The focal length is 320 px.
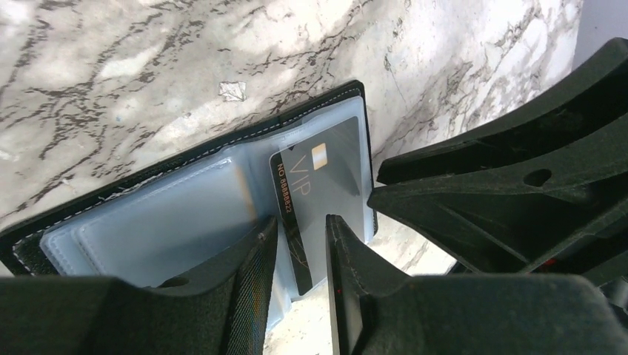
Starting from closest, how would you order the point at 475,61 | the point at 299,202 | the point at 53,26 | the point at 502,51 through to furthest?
the point at 53,26 < the point at 299,202 < the point at 475,61 < the point at 502,51

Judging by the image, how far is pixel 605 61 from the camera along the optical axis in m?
0.13

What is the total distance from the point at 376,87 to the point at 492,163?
7.4cm

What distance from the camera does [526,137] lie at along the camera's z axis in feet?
0.49

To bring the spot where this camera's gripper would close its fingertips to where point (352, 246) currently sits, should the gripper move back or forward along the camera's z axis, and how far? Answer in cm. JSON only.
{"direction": "back", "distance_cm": 4.7}

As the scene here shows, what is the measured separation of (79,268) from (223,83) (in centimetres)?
8.0

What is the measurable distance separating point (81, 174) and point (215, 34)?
66mm

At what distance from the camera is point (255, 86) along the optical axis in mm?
134

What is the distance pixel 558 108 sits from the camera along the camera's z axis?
5.44 inches

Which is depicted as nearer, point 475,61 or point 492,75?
point 475,61

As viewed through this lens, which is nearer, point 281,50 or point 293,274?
point 281,50

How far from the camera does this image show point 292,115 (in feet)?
0.48

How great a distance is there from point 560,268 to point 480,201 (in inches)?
1.94

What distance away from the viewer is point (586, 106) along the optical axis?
13.4 centimetres

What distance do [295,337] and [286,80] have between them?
15.3 centimetres

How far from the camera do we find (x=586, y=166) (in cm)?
10.9

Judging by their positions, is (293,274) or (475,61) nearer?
(293,274)

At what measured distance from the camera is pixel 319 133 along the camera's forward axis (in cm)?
14.7

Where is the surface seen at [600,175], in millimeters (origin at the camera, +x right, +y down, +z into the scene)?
(95, -2, 106)

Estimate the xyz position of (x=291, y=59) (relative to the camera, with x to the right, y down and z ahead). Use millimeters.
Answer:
(-11, -54, 141)

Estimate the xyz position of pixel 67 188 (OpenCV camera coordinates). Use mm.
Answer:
(-78, 2, 100)

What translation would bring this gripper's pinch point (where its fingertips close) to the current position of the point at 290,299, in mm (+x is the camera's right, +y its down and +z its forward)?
(-6, 42, 16)

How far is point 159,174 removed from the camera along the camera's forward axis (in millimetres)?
115

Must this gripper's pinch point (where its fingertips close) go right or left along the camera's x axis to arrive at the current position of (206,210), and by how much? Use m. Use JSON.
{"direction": "left", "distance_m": 0.035}

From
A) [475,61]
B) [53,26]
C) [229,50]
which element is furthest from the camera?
[475,61]

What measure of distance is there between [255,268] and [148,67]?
0.245 ft

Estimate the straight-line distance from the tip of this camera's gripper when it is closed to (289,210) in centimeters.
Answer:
0.8
